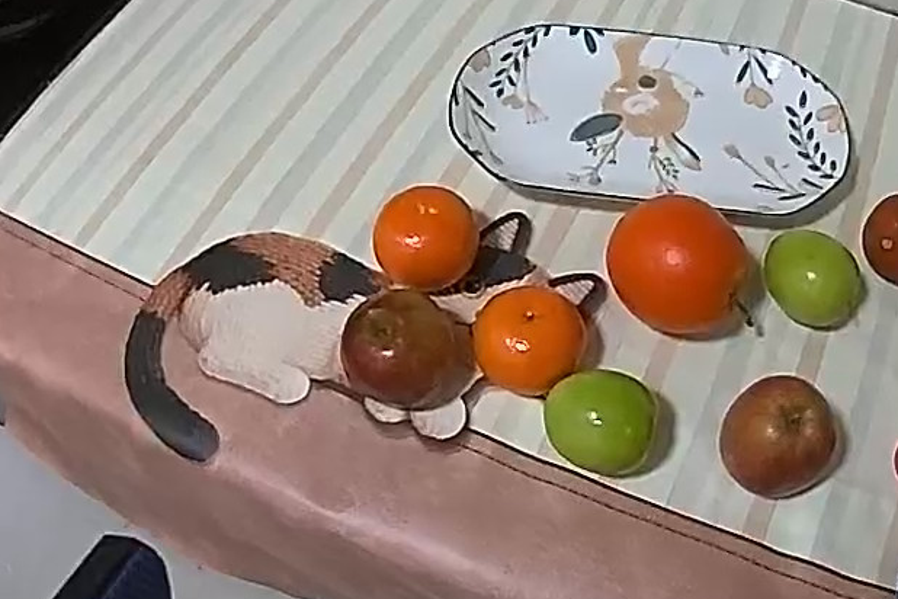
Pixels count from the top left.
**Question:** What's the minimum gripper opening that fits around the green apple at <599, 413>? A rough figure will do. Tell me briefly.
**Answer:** 58 mm or so.

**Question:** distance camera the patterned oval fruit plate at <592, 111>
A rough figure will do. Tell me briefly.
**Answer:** About 608 mm.

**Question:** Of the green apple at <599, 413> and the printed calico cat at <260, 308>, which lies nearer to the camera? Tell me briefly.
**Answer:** The green apple.

